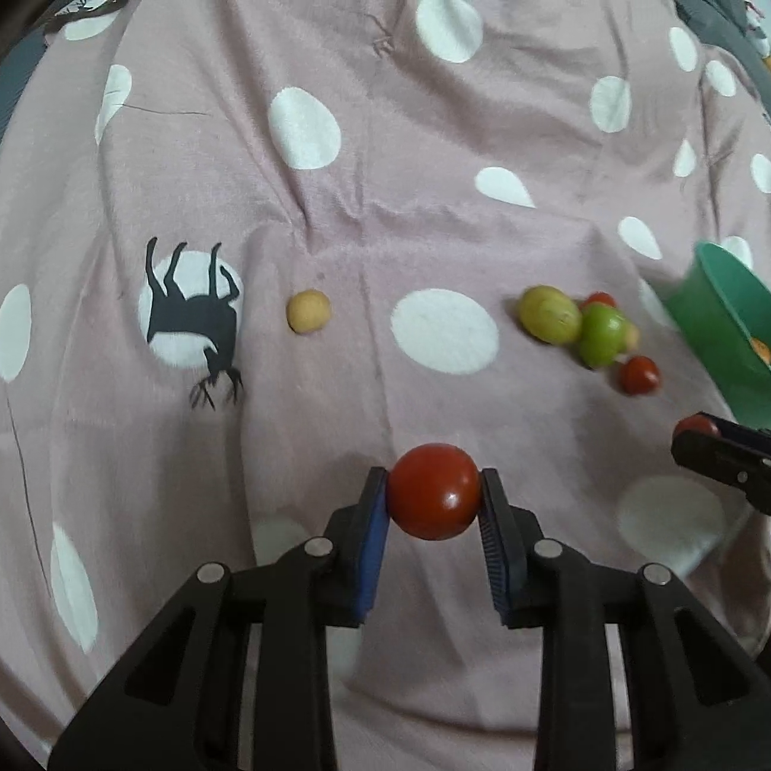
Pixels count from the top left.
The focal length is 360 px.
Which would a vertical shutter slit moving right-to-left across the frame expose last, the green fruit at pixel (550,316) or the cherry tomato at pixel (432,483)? the cherry tomato
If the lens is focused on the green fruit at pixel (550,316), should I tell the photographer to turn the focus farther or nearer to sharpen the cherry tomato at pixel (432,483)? nearer
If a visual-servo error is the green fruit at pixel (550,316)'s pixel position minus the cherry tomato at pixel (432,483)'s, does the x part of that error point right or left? right
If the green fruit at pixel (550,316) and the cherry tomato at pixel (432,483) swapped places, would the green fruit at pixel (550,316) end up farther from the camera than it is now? no
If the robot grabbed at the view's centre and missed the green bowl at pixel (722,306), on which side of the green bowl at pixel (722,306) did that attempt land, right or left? left
